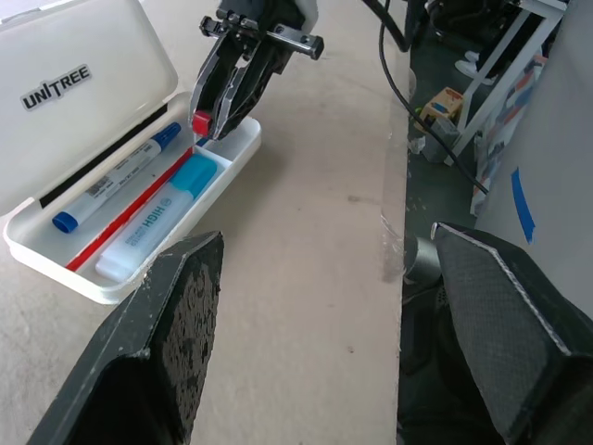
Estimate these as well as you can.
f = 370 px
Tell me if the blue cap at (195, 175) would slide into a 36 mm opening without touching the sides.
yes
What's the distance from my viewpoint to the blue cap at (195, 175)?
around 0.276 m
